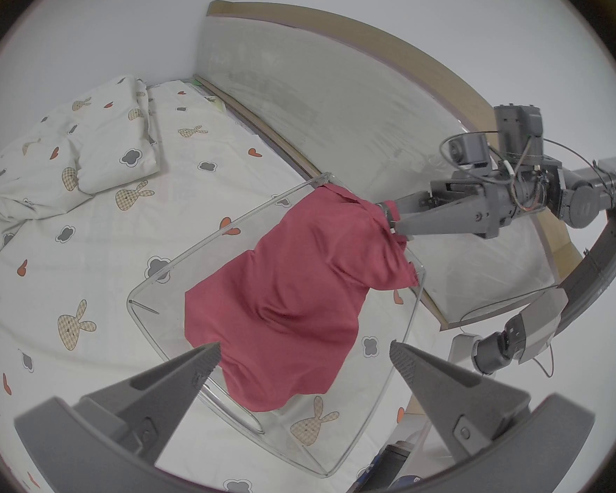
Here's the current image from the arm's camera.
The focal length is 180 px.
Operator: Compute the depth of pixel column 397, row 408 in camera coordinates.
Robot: 10.8 inches
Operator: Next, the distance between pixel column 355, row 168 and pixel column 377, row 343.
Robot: 15.4 inches
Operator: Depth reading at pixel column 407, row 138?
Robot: 11.9 inches
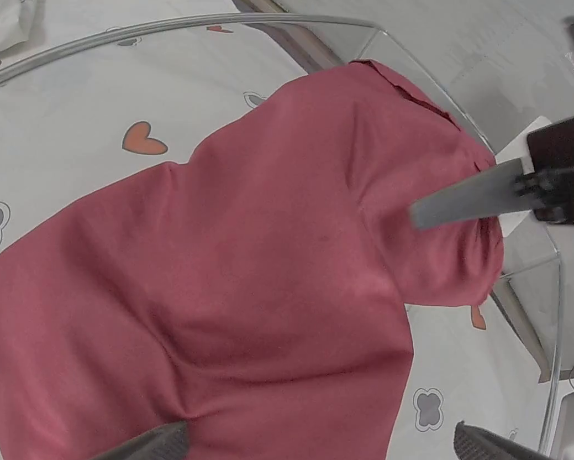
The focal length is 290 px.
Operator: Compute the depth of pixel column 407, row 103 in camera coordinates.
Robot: 5.8 inches
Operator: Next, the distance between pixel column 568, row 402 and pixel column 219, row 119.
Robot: 22.9 inches
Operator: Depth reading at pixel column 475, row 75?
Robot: 10.5 inches
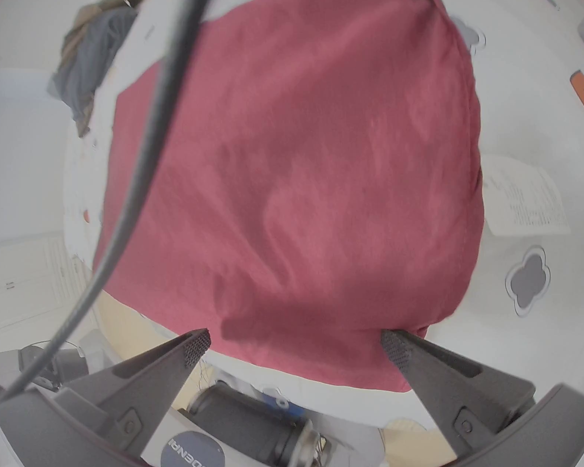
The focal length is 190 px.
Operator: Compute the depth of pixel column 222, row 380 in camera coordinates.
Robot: 14.5 inches
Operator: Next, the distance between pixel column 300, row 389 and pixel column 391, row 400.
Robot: 3.4 inches
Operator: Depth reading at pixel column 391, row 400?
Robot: 4.7 inches
